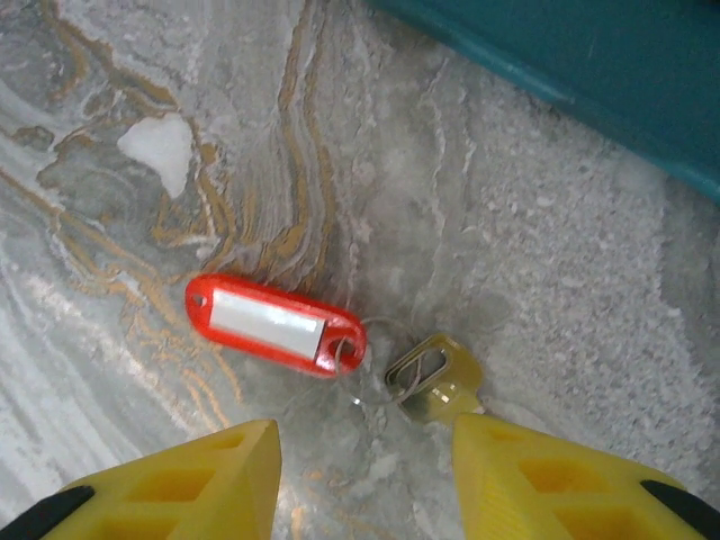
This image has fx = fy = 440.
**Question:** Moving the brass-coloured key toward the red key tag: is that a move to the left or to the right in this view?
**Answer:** left

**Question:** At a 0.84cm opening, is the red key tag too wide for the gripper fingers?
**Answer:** yes

